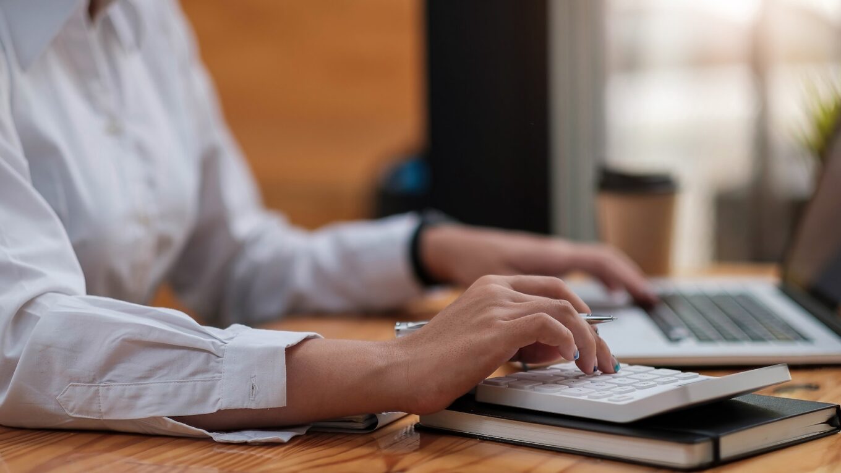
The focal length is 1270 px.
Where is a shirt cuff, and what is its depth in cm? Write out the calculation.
Location: (256, 368)
Edge pixels: (234, 408), (277, 331)
Size in pixels = √((277 - 234)² + (408 - 331)²) = 88 px
Real size ≈ 5.2 cm
Distance = focal length · real size / size in pixels = 1270 · 5.2 / 88 = 75.0 cm
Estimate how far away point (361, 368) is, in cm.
74.1
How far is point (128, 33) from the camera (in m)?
1.093
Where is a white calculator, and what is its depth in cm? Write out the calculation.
Location: (620, 391)
Edge pixels: (476, 396), (789, 378)
Size in pixels = √((789 - 476)² + (396 - 378)²) = 314 px
Real size ≈ 17.5 cm
Distance = focal length · real size / size in pixels = 1270 · 17.5 / 314 = 70.8 cm
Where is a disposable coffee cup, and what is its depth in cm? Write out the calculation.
Location: (638, 217)
Edge pixels: (621, 172), (661, 274)
Size in pixels = √((661 - 621)² + (274 - 172)²) = 110 px
Real size ≈ 10.8 cm
Distance = focal length · real size / size in pixels = 1270 · 10.8 / 110 = 124.7 cm
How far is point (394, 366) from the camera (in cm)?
73.6
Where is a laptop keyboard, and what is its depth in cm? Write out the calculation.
Location: (720, 318)
Edge pixels: (649, 310), (807, 338)
Size in pixels = √((807 - 649)² + (338 - 310)²) = 160 px
Real size ≈ 12.4 cm
Distance = focal length · real size / size in pixels = 1270 · 12.4 / 160 = 98.4 cm
